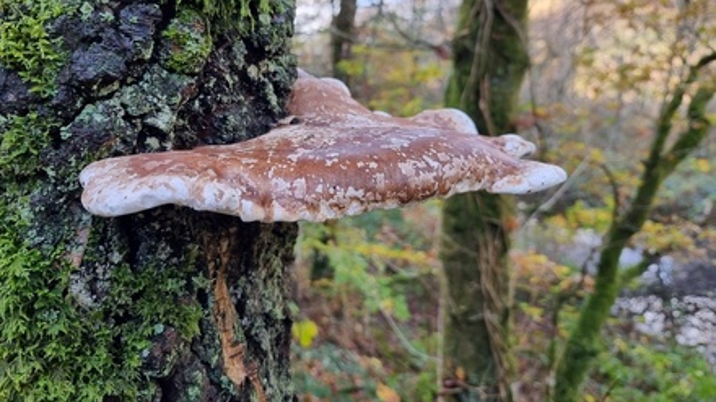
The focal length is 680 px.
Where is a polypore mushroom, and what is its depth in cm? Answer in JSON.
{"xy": [321, 163], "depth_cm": 26.5}
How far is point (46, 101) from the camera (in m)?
0.267
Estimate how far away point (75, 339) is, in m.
0.262
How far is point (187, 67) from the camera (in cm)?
28.5
